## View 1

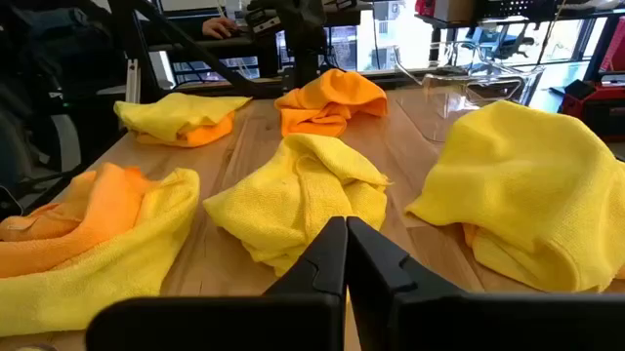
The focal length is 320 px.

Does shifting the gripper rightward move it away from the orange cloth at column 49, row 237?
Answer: Yes
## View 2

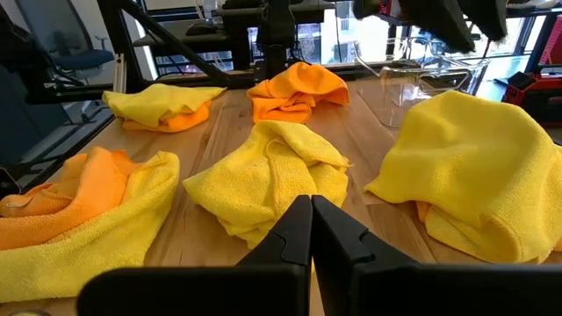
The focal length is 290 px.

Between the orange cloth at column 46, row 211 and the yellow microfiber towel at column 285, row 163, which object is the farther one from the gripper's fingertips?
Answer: The orange cloth
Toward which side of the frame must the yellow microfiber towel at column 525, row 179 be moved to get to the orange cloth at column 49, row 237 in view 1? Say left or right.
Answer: Left
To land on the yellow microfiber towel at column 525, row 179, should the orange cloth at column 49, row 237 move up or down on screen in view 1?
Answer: Up
